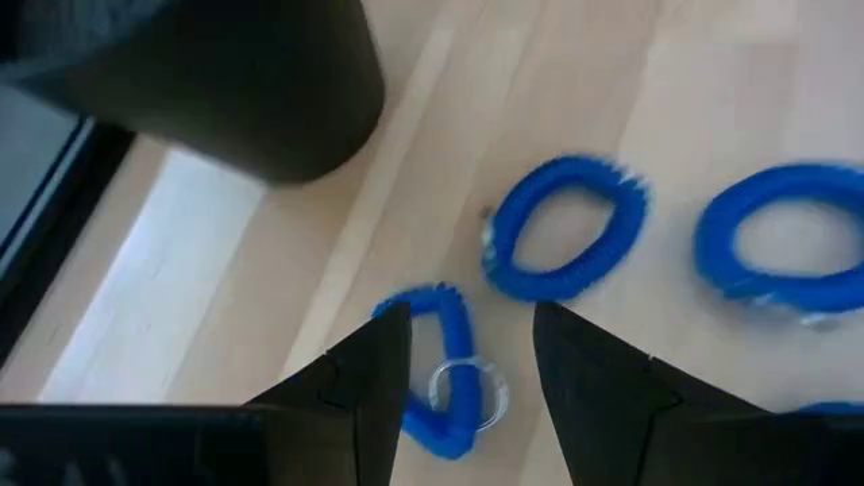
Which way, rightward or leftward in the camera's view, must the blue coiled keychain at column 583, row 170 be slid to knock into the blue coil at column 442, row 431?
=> Leftward.
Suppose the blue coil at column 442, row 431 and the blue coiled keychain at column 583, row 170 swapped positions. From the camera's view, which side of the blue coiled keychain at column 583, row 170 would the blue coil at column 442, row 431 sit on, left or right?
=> Right.
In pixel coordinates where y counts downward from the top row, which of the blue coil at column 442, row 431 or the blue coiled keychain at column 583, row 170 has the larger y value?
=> The blue coil.
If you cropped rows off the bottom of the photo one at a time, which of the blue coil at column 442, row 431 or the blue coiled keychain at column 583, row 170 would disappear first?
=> The blue coil.
